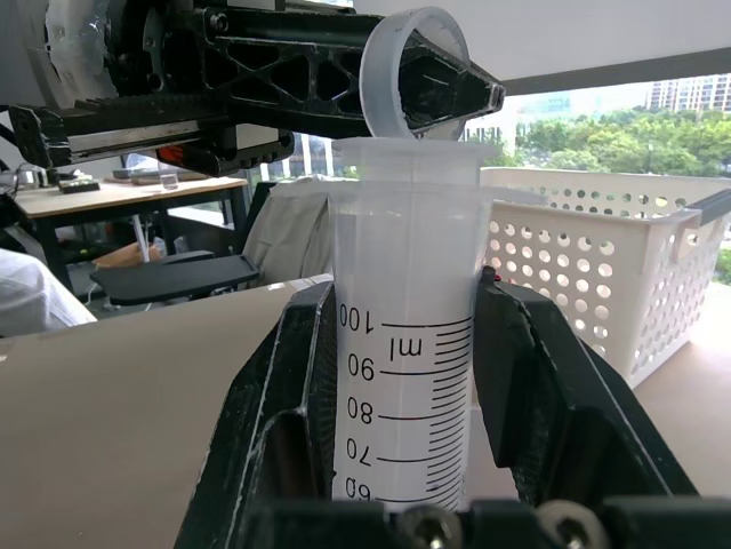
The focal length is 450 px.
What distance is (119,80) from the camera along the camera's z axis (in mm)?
121

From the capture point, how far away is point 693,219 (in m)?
0.252

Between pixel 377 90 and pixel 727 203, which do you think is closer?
pixel 377 90

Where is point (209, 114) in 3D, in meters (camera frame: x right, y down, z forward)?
(-0.040, -0.043, 0.119)

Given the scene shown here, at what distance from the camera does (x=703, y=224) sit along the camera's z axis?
0.837ft

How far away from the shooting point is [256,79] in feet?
0.368

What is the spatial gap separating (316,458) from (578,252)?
0.872 ft

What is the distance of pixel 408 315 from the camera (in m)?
0.089

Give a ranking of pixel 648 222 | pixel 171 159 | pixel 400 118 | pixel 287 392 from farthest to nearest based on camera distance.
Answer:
pixel 648 222
pixel 171 159
pixel 400 118
pixel 287 392

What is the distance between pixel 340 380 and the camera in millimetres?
95

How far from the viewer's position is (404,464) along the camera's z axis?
9.6cm

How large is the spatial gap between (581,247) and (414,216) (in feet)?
0.772

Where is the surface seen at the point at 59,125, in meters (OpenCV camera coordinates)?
(-0.060, -0.030, 0.089)

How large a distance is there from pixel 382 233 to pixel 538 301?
1.21 inches

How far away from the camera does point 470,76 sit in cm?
10.2

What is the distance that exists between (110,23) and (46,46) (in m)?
0.025

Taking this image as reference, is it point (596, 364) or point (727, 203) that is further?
point (727, 203)

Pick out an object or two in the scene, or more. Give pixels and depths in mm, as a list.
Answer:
- syringe [400,378]: 92 mm
